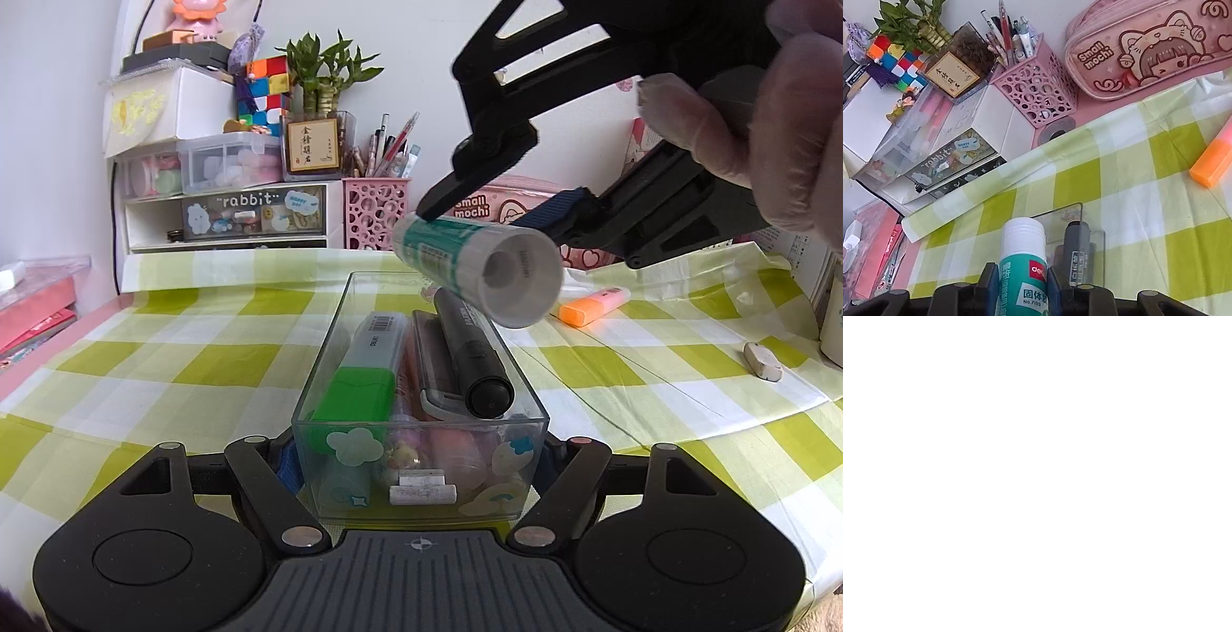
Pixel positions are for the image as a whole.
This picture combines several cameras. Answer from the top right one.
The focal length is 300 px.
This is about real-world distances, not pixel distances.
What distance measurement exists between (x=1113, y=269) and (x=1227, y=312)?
0.312 feet

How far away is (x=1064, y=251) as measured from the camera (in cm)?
20.4

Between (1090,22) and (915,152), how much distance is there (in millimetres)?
249

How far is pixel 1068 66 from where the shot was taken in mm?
320

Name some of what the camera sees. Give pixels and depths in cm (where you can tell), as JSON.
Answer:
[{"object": "box", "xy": [1091, 241]}, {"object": "pink pen holder", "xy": [1037, 89], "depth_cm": 37.1}, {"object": "teal-and-white glue stick", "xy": [1024, 284], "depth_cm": 12.2}, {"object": "orange highlighter", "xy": [1229, 137], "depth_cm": 20.2}, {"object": "pink pencil case", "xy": [1157, 42], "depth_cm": 27.7}]

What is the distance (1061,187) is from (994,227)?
94mm

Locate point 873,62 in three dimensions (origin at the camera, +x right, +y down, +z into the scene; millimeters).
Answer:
(-234, -148, 370)

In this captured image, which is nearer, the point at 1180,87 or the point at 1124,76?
the point at 1180,87

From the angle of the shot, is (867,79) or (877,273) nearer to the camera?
(867,79)

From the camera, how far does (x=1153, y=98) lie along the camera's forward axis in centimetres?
27.7

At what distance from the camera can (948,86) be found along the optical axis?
37.7 cm

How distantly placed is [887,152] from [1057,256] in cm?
24.3

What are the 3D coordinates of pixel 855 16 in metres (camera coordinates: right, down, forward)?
(-0.264, -0.226, 0.349)

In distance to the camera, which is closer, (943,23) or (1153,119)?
(1153,119)

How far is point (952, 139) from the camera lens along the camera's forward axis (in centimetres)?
32.6

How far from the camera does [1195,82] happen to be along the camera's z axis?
26.1 cm

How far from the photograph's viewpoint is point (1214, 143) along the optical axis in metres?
0.208

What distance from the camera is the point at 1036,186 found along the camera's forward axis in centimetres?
33.5
